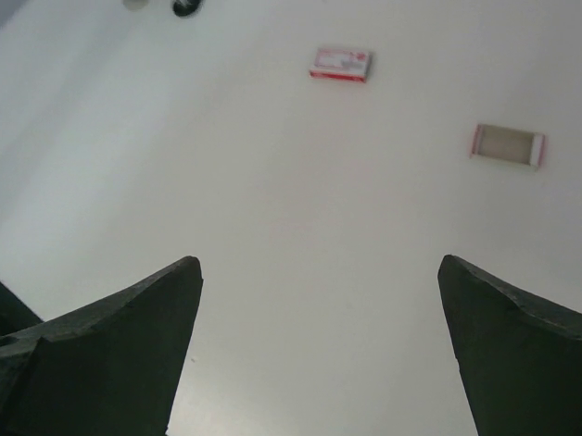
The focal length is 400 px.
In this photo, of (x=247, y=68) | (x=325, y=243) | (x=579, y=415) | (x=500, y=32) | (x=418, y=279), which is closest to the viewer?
(x=579, y=415)

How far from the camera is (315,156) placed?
1.494 feet

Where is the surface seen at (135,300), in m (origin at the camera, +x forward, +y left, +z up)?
(0.101, 0.038, -0.020)

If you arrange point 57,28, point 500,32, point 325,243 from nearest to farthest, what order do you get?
point 325,243 → point 500,32 → point 57,28

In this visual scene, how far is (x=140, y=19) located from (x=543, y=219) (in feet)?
1.948

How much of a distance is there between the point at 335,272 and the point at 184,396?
194 millimetres

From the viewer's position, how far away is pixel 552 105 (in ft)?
1.330

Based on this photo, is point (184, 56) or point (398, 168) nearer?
point (398, 168)

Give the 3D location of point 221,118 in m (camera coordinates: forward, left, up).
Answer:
(0.504, 0.086, 0.125)

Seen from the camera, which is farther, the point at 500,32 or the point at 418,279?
the point at 500,32

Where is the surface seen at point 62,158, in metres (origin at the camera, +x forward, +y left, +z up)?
(0.543, 0.297, 0.078)

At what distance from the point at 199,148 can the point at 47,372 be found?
0.448 m

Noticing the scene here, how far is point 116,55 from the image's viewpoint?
0.583 meters

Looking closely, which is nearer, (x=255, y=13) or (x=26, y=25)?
(x=255, y=13)

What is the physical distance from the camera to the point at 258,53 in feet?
1.719

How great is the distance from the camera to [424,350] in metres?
0.362

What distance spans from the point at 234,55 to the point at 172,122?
0.396 ft

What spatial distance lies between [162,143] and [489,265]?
1.330 feet

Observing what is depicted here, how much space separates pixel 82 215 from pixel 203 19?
310 millimetres

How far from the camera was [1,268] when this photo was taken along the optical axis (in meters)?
0.509

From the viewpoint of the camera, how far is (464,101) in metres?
0.432

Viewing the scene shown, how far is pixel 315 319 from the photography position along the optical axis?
0.397 metres

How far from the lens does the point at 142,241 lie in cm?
47.4
